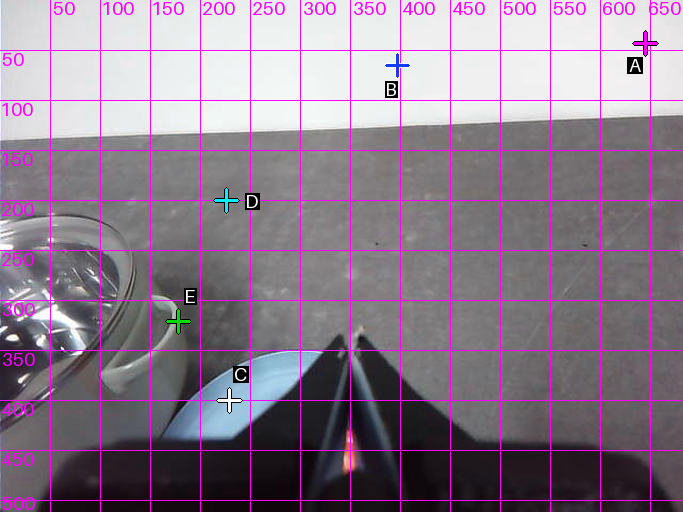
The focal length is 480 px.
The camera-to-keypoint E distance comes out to 351 mm.
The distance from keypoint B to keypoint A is 336 mm.
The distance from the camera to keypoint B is 722 mm.
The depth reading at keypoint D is 675 mm.
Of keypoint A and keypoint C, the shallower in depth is keypoint C.
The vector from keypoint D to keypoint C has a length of 332 mm.
